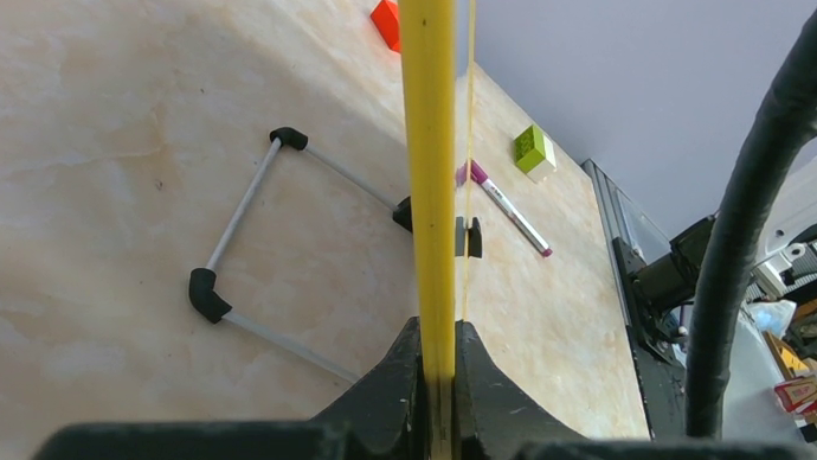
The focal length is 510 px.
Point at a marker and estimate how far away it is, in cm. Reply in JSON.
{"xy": [523, 223], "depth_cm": 52.2}
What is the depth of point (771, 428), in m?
0.778
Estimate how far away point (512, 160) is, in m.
0.620
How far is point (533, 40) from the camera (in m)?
0.768
